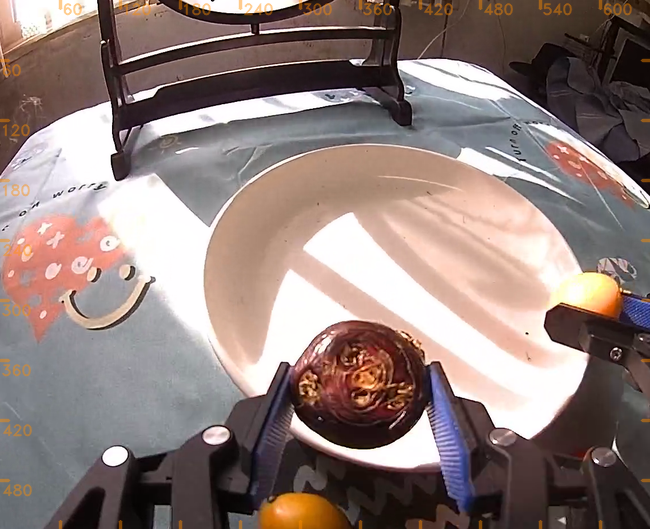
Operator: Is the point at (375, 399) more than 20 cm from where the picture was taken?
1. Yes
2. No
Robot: 2
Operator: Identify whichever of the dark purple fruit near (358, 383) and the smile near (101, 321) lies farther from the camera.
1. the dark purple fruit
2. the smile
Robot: 2
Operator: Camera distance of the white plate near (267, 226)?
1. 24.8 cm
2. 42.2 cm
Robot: 1
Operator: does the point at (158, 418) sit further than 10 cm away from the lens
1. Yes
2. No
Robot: 1
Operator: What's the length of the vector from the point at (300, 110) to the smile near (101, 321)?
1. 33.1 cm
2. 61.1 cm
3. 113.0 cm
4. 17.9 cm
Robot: 1
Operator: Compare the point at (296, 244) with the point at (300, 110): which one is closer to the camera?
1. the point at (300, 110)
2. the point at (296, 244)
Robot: 2
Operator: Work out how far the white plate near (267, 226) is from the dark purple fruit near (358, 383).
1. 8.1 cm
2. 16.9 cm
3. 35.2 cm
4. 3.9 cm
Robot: 2
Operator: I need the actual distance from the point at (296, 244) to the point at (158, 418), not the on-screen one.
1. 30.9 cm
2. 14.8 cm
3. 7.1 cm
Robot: 2
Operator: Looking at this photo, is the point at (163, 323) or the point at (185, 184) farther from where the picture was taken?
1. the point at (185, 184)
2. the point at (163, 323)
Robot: 1
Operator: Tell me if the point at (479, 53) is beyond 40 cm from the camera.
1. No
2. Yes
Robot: 2
